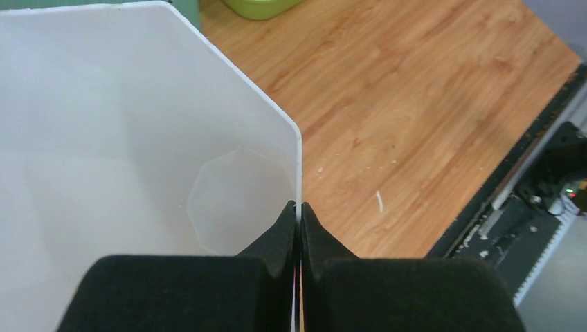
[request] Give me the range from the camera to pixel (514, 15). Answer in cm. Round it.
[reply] 61 cm from the camera.
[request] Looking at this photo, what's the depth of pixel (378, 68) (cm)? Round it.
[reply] Approximately 53 cm.
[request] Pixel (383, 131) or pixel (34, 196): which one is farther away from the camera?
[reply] That would be pixel (383, 131).
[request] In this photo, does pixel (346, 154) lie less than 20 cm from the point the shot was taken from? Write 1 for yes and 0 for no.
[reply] 0
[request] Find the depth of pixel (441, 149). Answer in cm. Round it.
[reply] About 51 cm.
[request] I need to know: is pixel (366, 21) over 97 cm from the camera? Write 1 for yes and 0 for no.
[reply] 0
